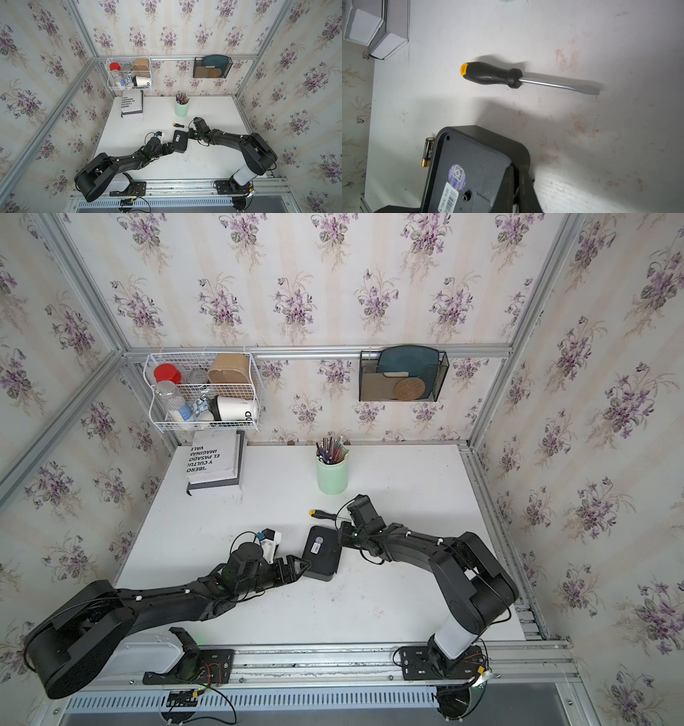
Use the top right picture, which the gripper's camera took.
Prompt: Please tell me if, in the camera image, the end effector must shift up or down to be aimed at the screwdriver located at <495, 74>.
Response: up

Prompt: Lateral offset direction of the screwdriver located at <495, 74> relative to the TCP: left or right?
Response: left

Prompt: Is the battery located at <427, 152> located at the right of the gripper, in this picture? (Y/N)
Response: N

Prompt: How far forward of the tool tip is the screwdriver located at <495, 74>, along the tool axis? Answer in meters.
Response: around 0.065 metres

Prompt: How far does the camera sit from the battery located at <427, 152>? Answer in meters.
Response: around 0.207 metres

